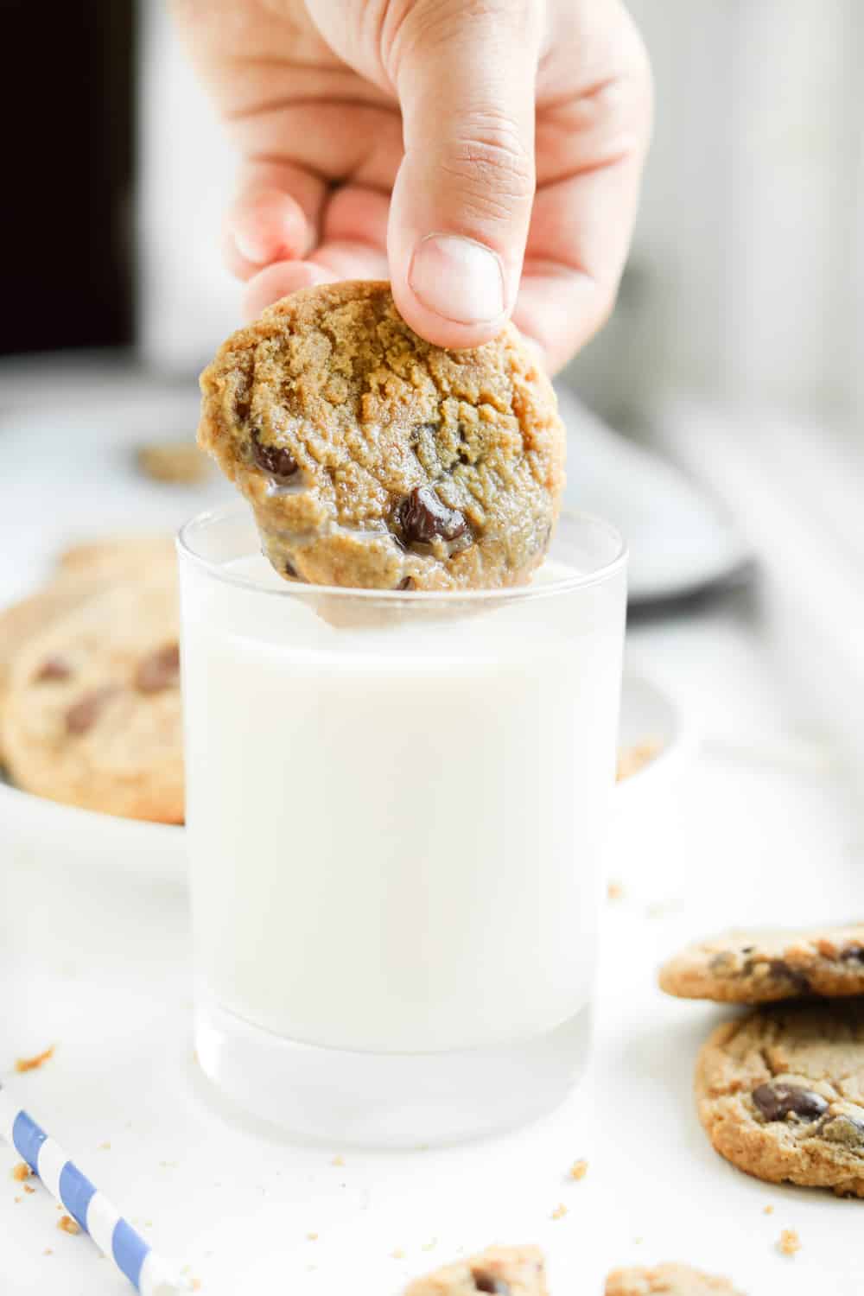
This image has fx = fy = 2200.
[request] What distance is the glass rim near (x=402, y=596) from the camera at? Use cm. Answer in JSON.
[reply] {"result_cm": 33}
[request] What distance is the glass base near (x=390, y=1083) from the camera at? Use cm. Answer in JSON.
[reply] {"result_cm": 36}
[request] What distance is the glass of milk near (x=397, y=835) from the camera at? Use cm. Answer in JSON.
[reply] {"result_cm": 35}
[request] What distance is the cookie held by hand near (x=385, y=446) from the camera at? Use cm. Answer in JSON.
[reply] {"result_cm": 35}
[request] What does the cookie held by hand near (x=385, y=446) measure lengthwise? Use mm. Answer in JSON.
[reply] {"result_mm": 59}
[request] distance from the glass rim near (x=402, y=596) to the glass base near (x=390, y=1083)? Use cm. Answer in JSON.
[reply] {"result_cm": 8}
